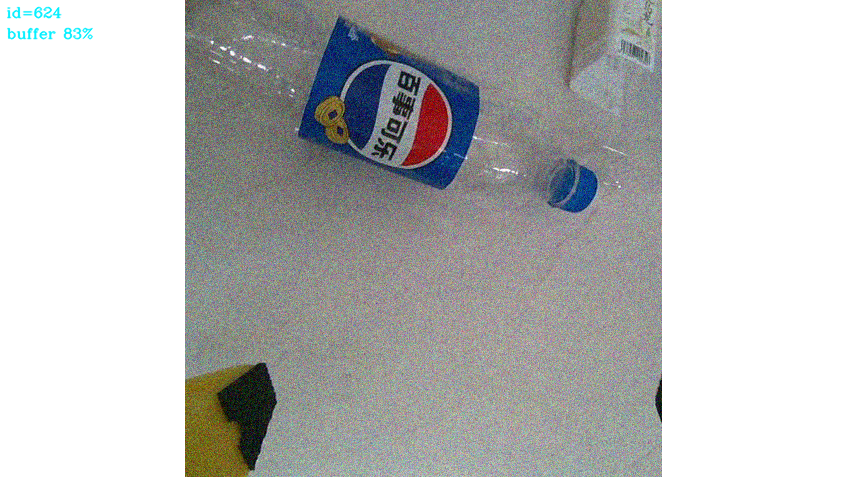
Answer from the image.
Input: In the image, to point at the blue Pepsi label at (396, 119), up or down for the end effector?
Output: I'd say up.
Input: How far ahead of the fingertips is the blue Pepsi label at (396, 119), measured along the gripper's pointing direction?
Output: The blue Pepsi label at (396, 119) is 11.5 cm ahead.
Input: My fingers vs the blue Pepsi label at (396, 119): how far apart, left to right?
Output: Approximately 3.0 cm left.
